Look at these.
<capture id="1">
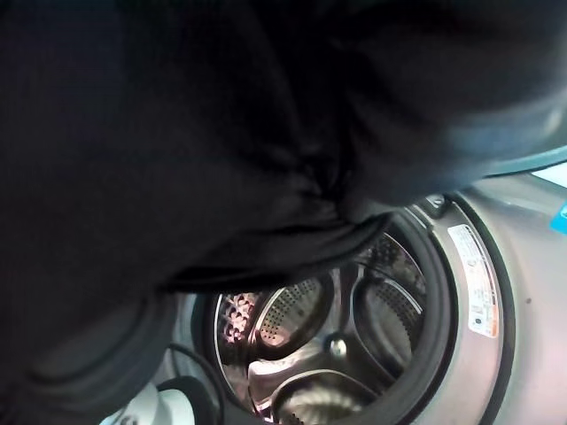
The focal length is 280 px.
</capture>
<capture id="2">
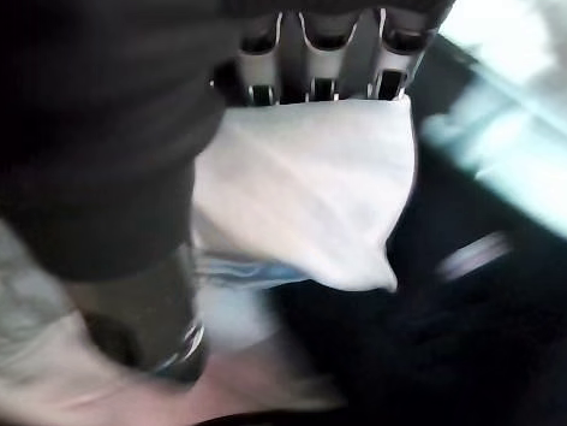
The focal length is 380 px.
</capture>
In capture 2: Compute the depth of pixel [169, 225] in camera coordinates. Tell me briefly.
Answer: I'd say 8.5 cm.
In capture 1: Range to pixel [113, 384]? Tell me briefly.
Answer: Roughly 9.1 cm.
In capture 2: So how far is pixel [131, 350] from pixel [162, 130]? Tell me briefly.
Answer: 7.3 cm
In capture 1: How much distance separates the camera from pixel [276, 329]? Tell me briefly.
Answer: Maybe 72.3 cm.
